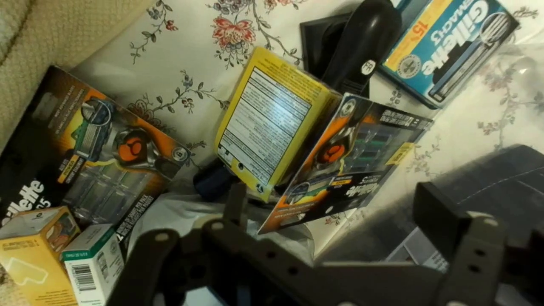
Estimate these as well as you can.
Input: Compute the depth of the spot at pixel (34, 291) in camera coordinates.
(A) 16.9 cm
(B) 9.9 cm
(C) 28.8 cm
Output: C
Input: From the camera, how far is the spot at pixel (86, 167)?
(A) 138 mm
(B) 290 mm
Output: B
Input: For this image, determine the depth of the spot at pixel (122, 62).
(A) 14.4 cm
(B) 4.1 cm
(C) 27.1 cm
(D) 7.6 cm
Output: C
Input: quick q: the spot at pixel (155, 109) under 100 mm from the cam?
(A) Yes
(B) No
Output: B
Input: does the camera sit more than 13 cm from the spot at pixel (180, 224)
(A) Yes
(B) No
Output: A
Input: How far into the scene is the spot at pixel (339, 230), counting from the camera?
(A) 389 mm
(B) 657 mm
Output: A
